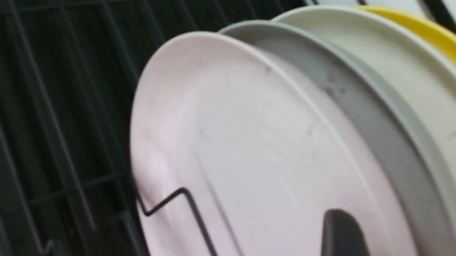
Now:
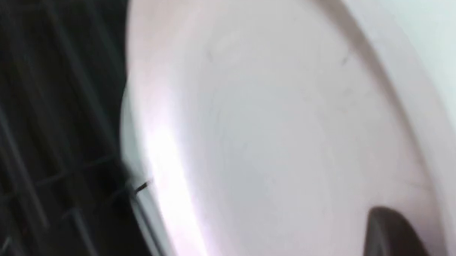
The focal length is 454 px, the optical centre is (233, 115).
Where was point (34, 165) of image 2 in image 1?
[83, 164]
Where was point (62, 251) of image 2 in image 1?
out of view
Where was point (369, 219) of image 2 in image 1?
on the gripper
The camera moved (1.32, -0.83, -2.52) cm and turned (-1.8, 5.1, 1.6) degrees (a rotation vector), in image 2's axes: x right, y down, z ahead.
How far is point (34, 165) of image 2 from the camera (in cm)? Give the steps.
Match in image 1: (83, 164)
Lens distortion: small
With the camera's turn undone = (83, 164) rotated by (1.8, -5.1, -1.6) degrees = (39, 156)
Shift in y = 156 - 165 = -9 px, too small to triangulate
Estimated depth: about 32.5 cm
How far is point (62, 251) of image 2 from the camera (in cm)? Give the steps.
Match in image 1: out of view, so can't triangulate
Estimated depth: about 31.1 cm
